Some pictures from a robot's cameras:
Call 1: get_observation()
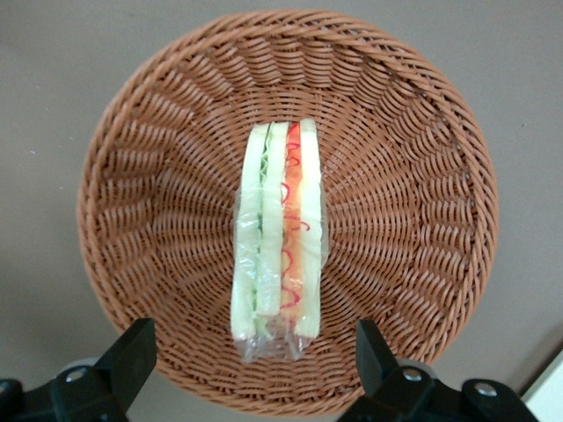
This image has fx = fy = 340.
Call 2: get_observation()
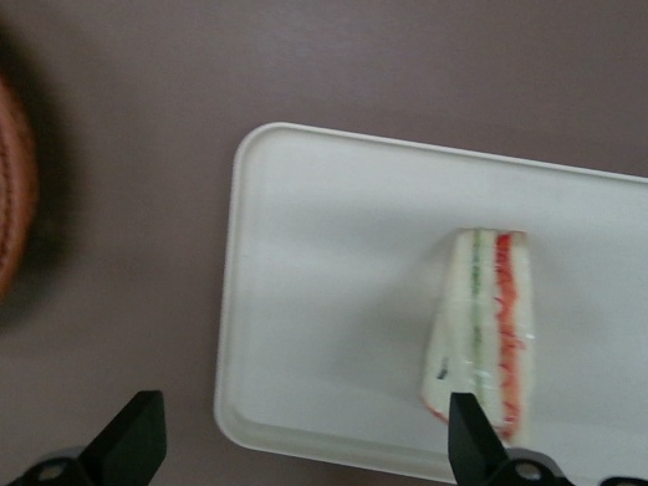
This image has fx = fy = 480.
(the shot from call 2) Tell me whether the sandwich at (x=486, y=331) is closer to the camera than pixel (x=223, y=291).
yes
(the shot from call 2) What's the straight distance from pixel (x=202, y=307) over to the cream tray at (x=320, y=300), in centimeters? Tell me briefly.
Estimated: 9.6 cm.
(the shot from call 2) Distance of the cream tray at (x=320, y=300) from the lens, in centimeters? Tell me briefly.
Depth: 37.5 cm.
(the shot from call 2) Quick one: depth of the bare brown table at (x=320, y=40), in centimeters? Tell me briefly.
Roughly 33.1 cm.
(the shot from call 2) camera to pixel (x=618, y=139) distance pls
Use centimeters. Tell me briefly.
About 32.2 cm from the camera.
